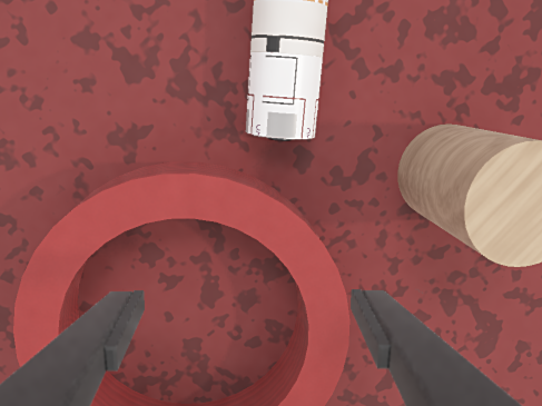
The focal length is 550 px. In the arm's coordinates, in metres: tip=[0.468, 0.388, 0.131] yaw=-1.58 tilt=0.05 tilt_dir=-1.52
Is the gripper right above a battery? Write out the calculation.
Battery: pixel (286, 56)
Going straight down, the gripper lands at: (237, 228)
Gap right in the image: about 0.014 m
Gap up in the image: about 0.054 m
Image right, in the arm's axes = (cos(yaw), sin(yaw)) = (cos(-1.58), sin(-1.58)) = (-0.009, -1.000)
Image up, in the arm's axes = (-sin(yaw), cos(yaw)) = (1.000, -0.009)
Move = gap right * image right + gap up * image up = 0.014 * (-0.009, -1.000) + 0.054 * (1.000, -0.009) = (0.054, -0.014) m
Target = tip + move = (0.468, 0.388) + (0.054, -0.014) = (0.522, 0.374) m
Length of the move = sqrt(0.054^2 + (-0.014)^2) = 0.056 m
Lined up (within 0.02 m)? 0.056 >= 0.02, so no
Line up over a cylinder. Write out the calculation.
Cylinder: pixel (496, 191)
Going straight down, the gripper lands at: (237, 228)
Gap right in the image: about 0.062 m
Gap up in the image: about 0.022 m
Image right, in the arm's axes = (cos(yaw), sin(yaw)) = (cos(-1.58), sin(-1.58)) = (-0.009, -1.000)
Image up, in the arm's axes = (-sin(yaw), cos(yaw)) = (1.000, -0.009)
Move = gap right * image right + gap up * image up = 0.062 * (-0.009, -1.000) + 0.022 * (1.000, -0.009) = (0.021, -0.062) m
Target = tip + move = (0.468, 0.388) + (0.021, -0.062) = (0.489, 0.326) m
Length of the move = sqrt(0.021^2 + (-0.062)^2) = 0.065 m
Lined up before the move (within 0.02 m)? 0.065 >= 0.02, so no
